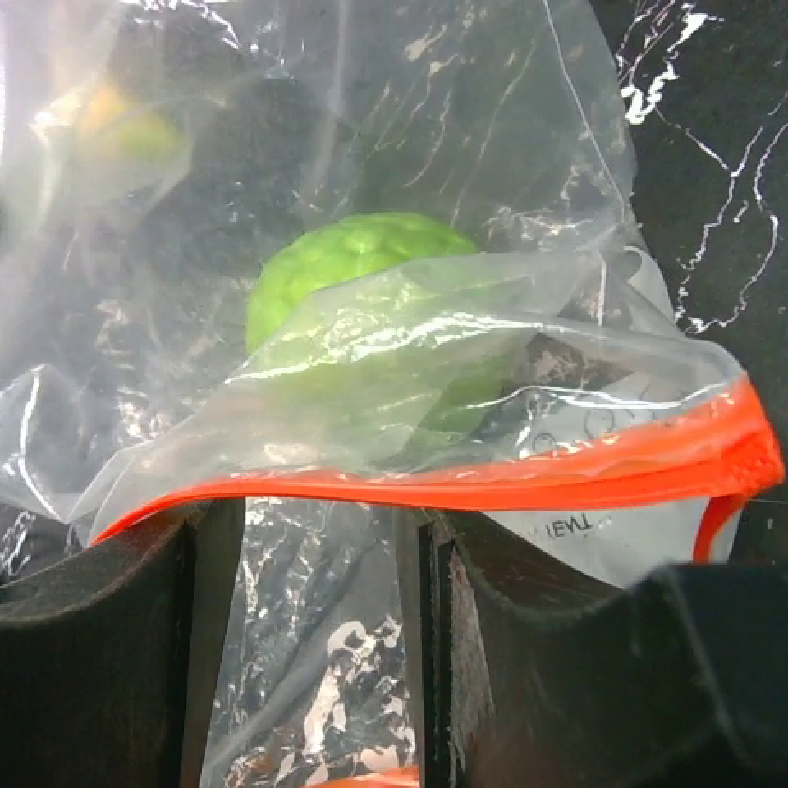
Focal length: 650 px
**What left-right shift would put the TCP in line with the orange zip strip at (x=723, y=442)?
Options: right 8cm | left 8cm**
right 8cm

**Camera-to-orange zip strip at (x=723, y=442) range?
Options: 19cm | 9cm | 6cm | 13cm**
13cm

